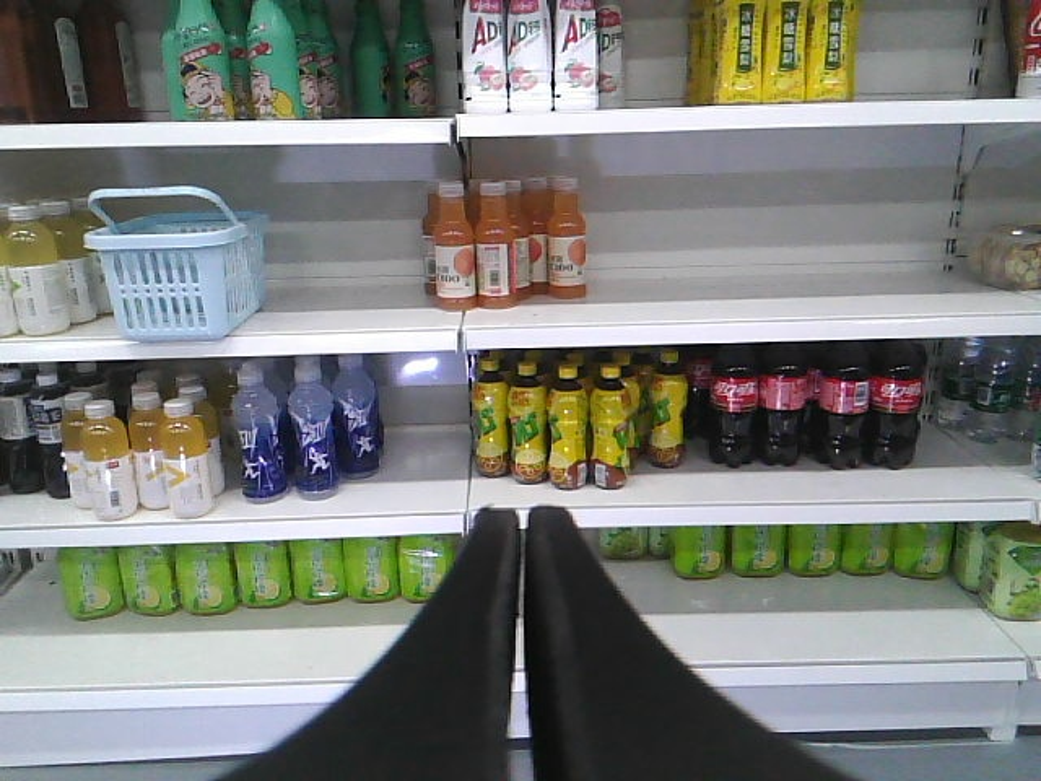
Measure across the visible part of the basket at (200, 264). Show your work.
True size: about 24.6 cm
Opposite edges: (100, 264), (264, 264)
Size in pixels = 264 - 100 = 164 px
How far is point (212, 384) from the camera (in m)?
1.36
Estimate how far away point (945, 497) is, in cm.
109.0
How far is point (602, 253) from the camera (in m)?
1.48
